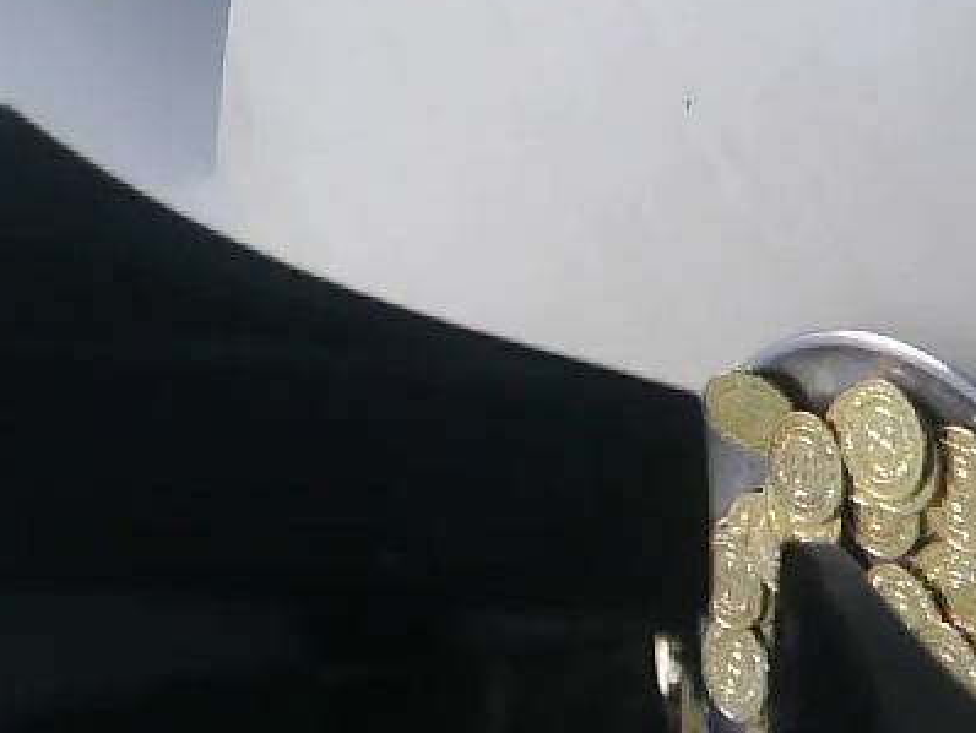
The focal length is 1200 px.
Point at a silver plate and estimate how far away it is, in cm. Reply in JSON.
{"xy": [820, 361], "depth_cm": 36.7}
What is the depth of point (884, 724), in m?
0.083
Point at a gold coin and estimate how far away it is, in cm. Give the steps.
Pixel: (744, 403)
Edge pixels: (707, 383), (774, 428)
Size in the image = √((774 − 707)² + (428 − 383)²) = 81 px
Physical size ≈ 2.7 cm
Distance = focal length × physical size / size in the image = 1200 × 2.7 / 81 = 40.0 cm
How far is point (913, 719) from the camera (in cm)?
8.4
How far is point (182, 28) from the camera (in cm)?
120.5
